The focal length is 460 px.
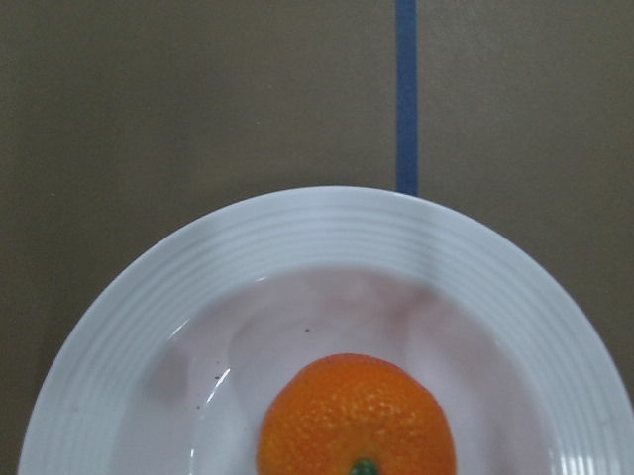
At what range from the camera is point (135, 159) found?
0.21 meters

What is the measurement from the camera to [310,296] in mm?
182

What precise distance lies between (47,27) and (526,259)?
0.25m

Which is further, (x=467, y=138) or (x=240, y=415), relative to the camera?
(x=467, y=138)

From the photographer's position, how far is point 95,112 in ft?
0.72

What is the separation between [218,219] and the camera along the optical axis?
0.17m

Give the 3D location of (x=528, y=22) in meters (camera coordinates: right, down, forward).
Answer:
(0.105, -0.109, 0.229)

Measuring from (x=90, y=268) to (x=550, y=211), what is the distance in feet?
0.69

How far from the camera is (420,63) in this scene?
0.23 meters

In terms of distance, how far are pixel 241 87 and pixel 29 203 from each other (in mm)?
112

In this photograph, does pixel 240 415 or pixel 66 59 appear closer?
pixel 240 415

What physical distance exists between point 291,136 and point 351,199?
0.195 feet

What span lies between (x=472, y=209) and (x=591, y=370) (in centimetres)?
8.2

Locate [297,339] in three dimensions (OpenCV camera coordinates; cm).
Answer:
(-0.8, 4.1, 18.8)

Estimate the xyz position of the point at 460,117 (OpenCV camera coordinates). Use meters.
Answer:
(0.068, -0.059, 0.221)

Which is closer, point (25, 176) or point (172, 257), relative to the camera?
point (172, 257)

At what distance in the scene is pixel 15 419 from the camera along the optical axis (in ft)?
0.64

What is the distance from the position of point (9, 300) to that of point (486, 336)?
203mm

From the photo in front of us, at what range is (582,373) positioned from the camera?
0.549ft

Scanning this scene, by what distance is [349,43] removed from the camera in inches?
8.91

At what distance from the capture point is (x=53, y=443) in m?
0.16
